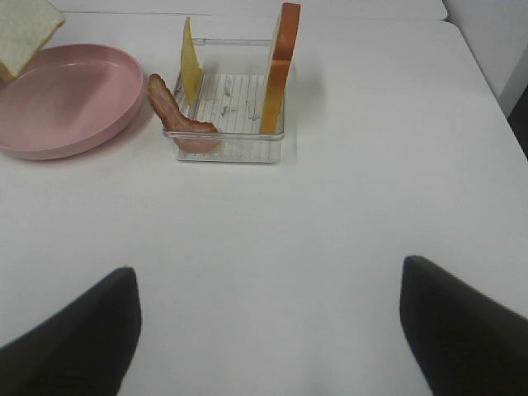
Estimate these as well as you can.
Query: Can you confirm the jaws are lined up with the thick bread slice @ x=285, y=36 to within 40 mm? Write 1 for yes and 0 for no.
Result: 0
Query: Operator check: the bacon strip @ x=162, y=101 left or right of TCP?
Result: left
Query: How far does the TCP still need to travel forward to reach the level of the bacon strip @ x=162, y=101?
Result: 338 mm
